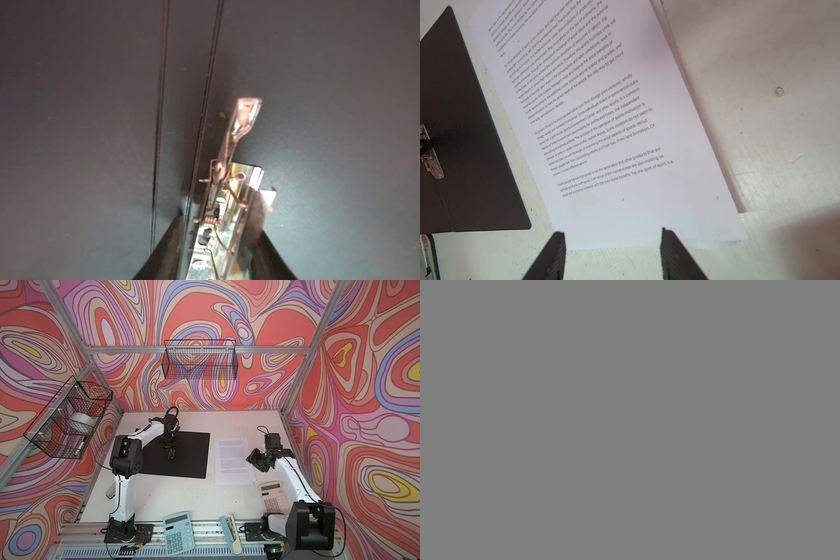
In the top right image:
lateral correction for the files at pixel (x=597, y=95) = Left: 10mm
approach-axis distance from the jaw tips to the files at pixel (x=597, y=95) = 134mm
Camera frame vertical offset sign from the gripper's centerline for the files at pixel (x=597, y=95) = Up
